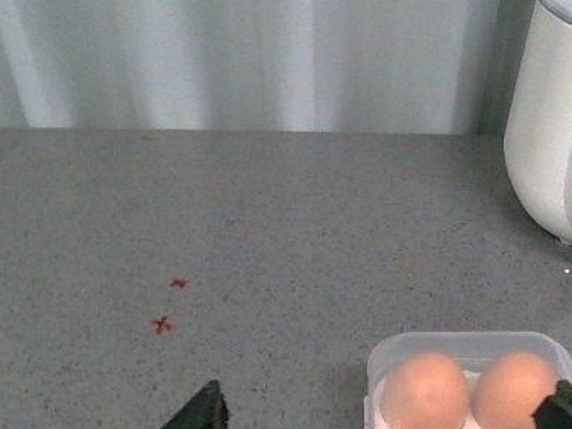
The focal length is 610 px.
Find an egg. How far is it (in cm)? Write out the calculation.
Pixel: (518, 381)
Edge pixels: (479, 422), (541, 360)
Size in the image = √((541 - 479)² + (422 - 360)²) = 88 px
True size ≈ 4.2 cm
Depth = focal length × true size / size in the image = 610 × 4.2 / 88 = 29.1 cm
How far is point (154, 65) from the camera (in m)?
0.651
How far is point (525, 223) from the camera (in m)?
0.518
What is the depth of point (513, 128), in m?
0.508
